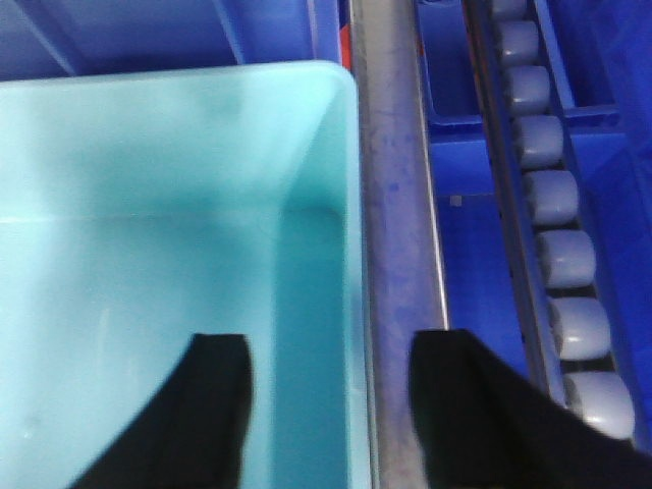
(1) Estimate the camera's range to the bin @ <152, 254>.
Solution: 27.0 cm
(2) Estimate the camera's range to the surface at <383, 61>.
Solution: 28.2 cm
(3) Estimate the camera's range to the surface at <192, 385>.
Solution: 9.0 cm
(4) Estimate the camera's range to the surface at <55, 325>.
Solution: 26.0 cm
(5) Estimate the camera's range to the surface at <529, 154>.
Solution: 28.2 cm
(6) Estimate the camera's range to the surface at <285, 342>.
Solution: 26.5 cm
